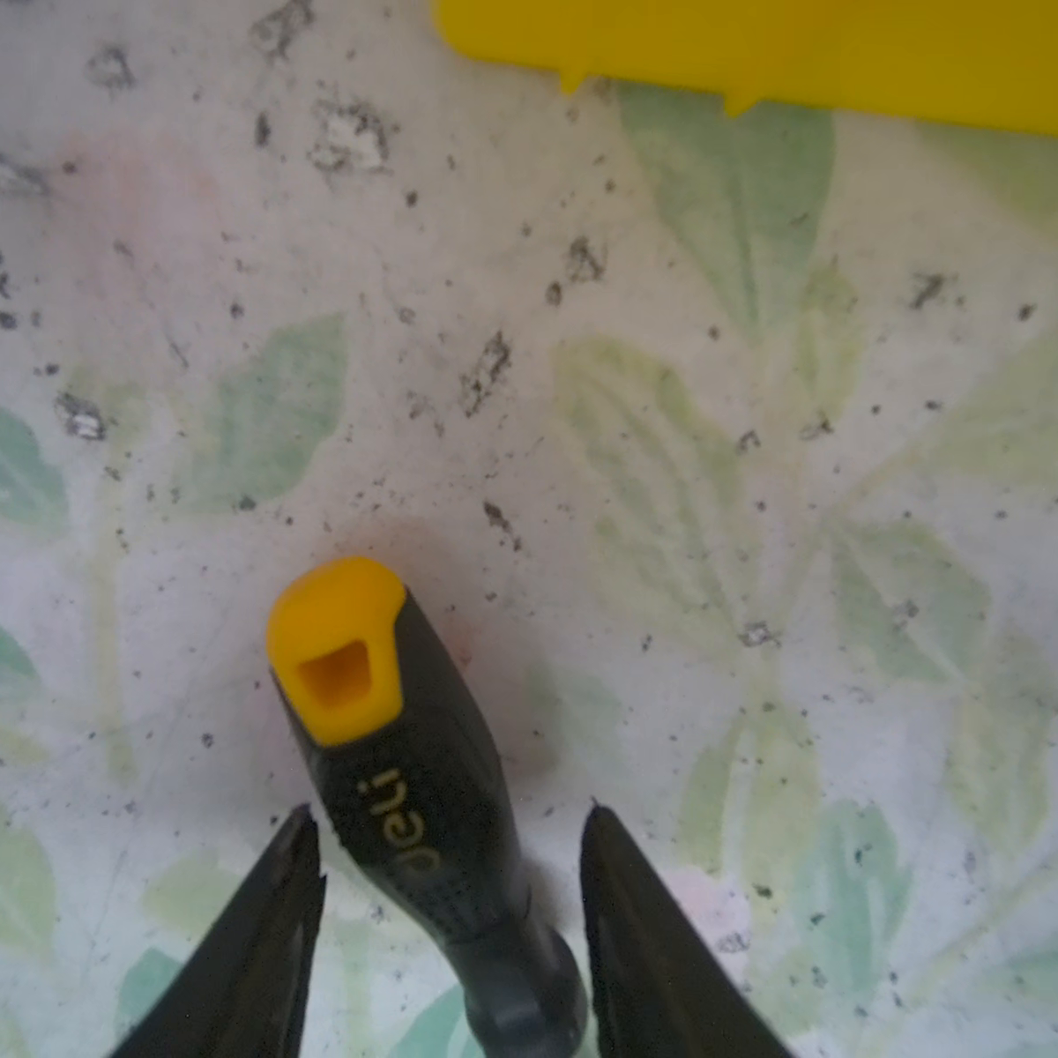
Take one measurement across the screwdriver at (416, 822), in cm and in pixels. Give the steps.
Real size ≈ 2.4 cm
Edges: (344, 851), (507, 787)
Apparent size = √((507 − 344)² + (851 − 787)²) = 175 px
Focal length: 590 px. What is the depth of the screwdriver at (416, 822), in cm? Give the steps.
Distance = focal length × real size / apparent size = 590 × 2.4 / 175 = 8.1 cm
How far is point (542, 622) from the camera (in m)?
0.103
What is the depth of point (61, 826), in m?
0.105
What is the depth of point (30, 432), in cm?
9.1
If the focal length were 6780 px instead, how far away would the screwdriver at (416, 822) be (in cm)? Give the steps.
Distance = focal length × real size / apparent size = 6780 × 2.4 / 175 = 93.0 cm
